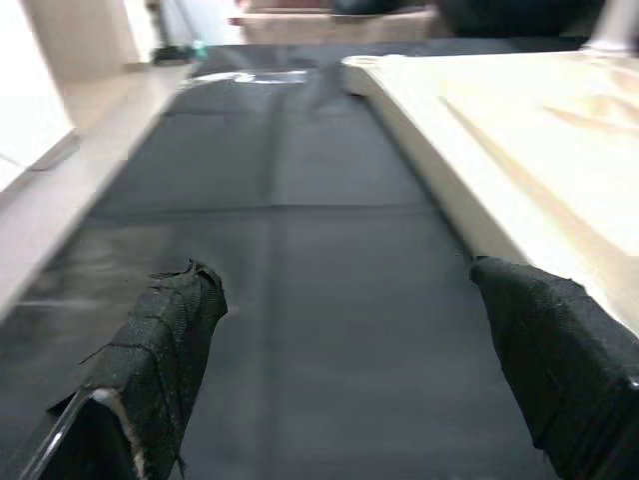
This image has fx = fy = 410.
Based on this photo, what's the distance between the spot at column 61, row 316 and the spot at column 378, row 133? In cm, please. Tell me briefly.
~33.4 cm
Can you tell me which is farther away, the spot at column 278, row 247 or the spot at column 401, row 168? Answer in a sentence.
It's the spot at column 401, row 168.
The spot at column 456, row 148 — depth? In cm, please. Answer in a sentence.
The depth is 32.7 cm.
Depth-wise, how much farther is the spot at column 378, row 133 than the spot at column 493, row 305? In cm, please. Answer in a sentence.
Depth difference is 34.5 cm.
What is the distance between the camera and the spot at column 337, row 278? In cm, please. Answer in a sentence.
It's about 25.9 cm away.
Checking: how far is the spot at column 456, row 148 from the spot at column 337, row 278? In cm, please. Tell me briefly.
roughly 15.4 cm
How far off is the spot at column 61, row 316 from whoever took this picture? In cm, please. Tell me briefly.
Approximately 23.2 cm.
